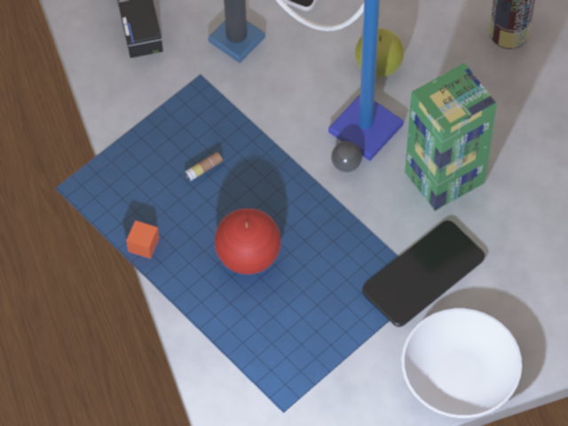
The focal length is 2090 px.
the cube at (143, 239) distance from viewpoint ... 2.61 meters
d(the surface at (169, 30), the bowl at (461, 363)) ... 0.61 meters
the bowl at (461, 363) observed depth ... 2.55 meters
